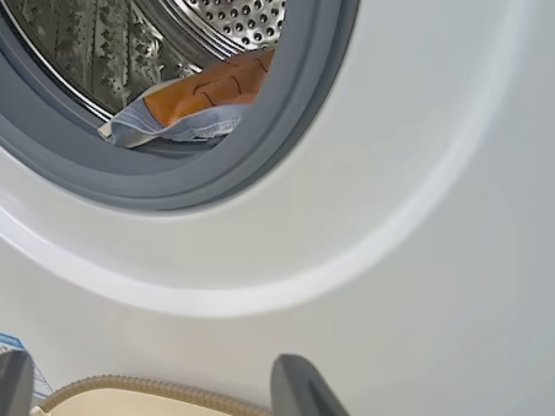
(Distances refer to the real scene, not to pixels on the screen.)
The spot at column 365, row 239 and the spot at column 355, row 222 are 1.0 centimeters apart.
With the spot at column 508, row 282 set to zero depth, the spot at column 283, row 317 sits at 7.7 centimeters.
In the depth comparison of the spot at column 389, row 408 and the spot at column 365, row 239, the closer one is the spot at column 365, row 239.
From the look of it, the spot at column 231, row 163 is 34.7 centimeters from the camera.
In this image, the depth of the spot at column 355, row 222 is roughly 32.8 centimeters.
Looking through the camera, the spot at column 233, row 15 is about 65.0 centimeters away.
The vector from the spot at column 233, row 15 to the spot at column 508, row 282 has a length of 45.0 centimeters.
